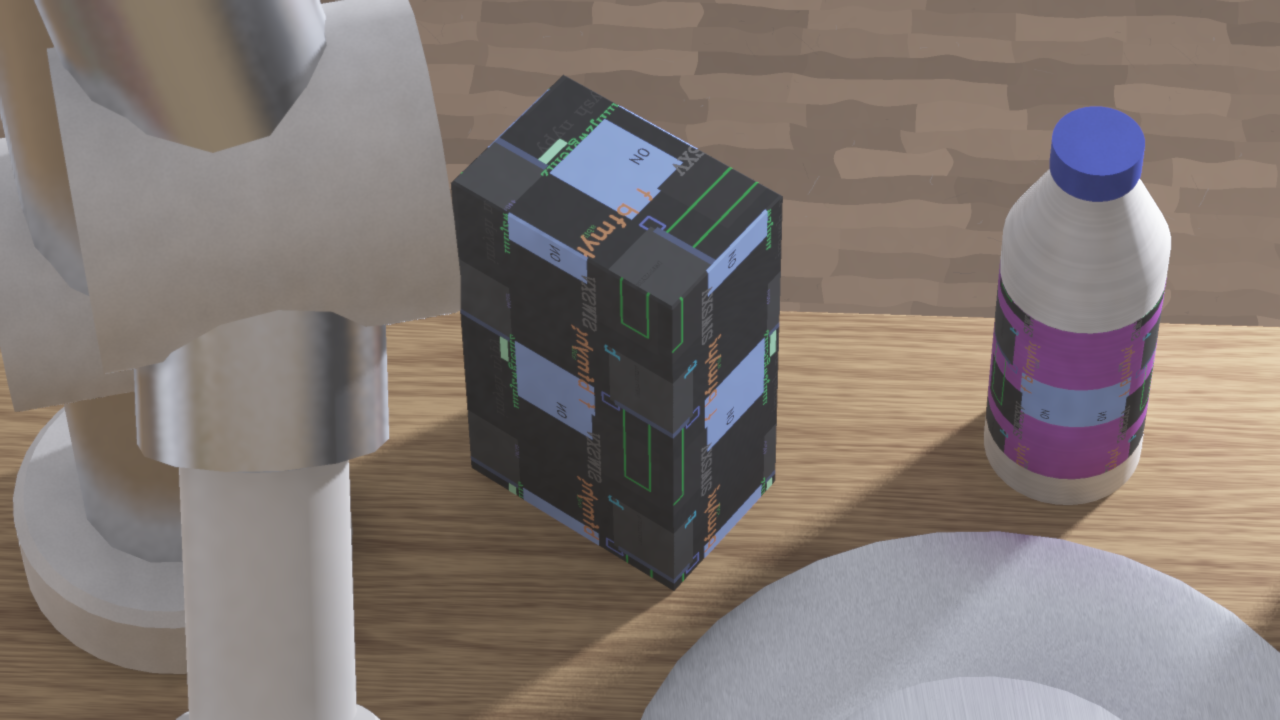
For this image, is the camera closer to point [390, 590] or not, when compared with point [1191, 217]?
Yes
Compared with point [507, 451], is point [828, 215] closer to the camera?
No
Please report the distance between the lens and the box located at [620, 328].
1.26 metres
Work out how far the bottle located at [1077, 316] is from the camera's viewpoint.
1.30 metres
At what distance from the camera does point [437, 38] appear?
2.66 metres
What is the direct line distance between the box located at [620, 328] and the bottle located at [1077, 316]?
0.15 metres
How far is point [1237, 497] from where the picture was taken?
1.38 metres
How far is point [714, 337] from me, looking through this camera?
1.28 metres
